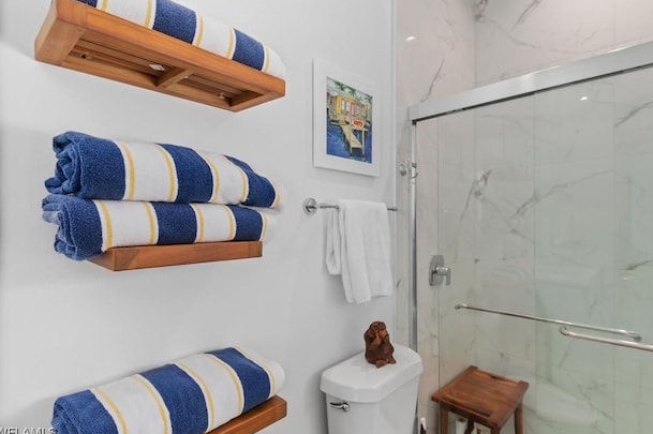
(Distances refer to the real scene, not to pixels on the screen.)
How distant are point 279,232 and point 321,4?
75 centimetres

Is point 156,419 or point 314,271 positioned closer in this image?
point 156,419

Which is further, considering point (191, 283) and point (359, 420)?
point (359, 420)

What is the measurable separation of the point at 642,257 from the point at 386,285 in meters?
0.77

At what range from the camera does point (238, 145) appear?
3.24ft

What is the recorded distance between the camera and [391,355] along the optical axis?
1.23 metres

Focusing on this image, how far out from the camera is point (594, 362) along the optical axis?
1251 millimetres

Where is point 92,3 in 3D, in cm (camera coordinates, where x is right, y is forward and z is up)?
(-35, 57, 32)

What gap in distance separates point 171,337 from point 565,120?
133 centimetres

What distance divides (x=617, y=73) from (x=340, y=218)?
90 centimetres

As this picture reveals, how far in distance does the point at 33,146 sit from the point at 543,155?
55.6 inches

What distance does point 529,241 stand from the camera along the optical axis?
136 cm

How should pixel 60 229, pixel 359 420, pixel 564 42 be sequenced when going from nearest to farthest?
pixel 60 229, pixel 359 420, pixel 564 42

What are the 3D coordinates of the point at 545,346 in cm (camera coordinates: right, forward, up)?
(78, 135, -46)

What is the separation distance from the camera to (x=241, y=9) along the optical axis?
38.9 inches

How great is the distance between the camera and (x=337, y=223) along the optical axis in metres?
1.21

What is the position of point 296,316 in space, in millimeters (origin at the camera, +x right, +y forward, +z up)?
(-90, 1134, -298)

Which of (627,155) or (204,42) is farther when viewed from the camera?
(627,155)

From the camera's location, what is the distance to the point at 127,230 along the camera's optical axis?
615mm

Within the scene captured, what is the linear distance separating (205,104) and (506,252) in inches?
45.5

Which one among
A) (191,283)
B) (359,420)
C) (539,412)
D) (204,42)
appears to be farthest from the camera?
(539,412)

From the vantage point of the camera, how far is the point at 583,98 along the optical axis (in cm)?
118

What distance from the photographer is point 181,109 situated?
2.88 feet
